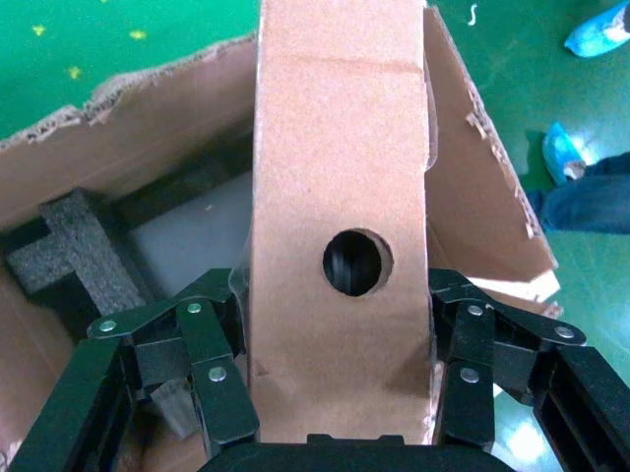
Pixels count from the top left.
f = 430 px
Q1. Give the depth of the cardboard box at (x=341, y=197) relative to the camera.
A1. 12.0 cm

Q2. I want to know how far the point at (x=122, y=149) is from the camera.
A2. 35.7 cm

Q3. Can you measure the cardboard box at (x=341, y=197) to the point at (x=380, y=391)?
A3. 5.5 cm

Q4. depth check: the point at (x=195, y=168) vs the point at (x=482, y=433), which is farther
A4. the point at (x=195, y=168)

Q5. Is the point at (x=380, y=391) more remote from the camera than the point at (x=86, y=181)? Yes or no?
A5. no

Q6. Compute the depth of the point at (x=360, y=207) in camera coordinates.
A6. 12.1 cm

